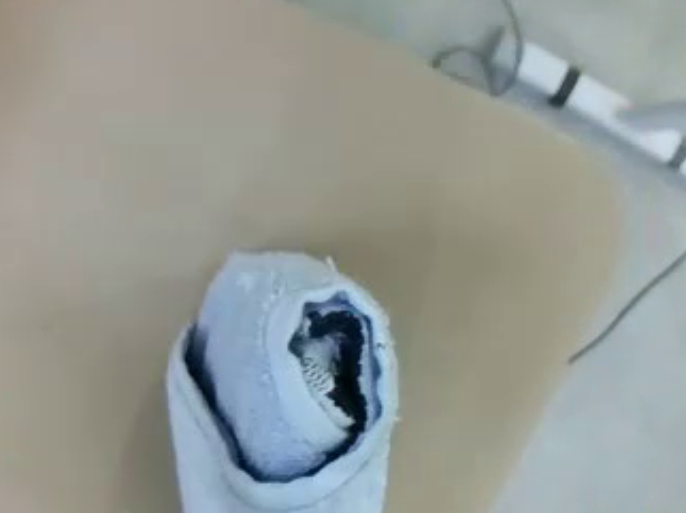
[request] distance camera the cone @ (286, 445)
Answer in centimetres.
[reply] I'd say 15.8 cm.
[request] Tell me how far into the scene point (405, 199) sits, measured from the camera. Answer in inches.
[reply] It's about 13.1 in away.
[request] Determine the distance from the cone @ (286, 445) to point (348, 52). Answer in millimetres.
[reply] Just about 212 mm.
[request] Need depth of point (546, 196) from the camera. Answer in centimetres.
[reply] Depth: 33.8 cm.
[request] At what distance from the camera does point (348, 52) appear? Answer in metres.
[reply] That's 0.326 m.
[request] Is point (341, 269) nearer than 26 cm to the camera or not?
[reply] No
